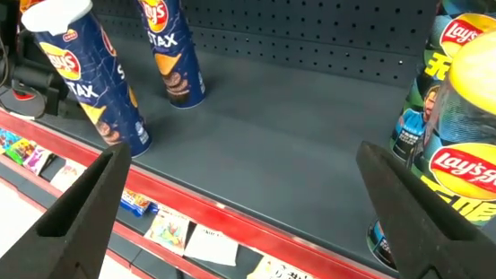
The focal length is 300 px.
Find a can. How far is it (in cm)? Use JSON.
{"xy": [72, 37], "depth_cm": 28.4}
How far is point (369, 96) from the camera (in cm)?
43.5
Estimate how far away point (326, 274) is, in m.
0.31
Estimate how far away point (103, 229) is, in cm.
10.1
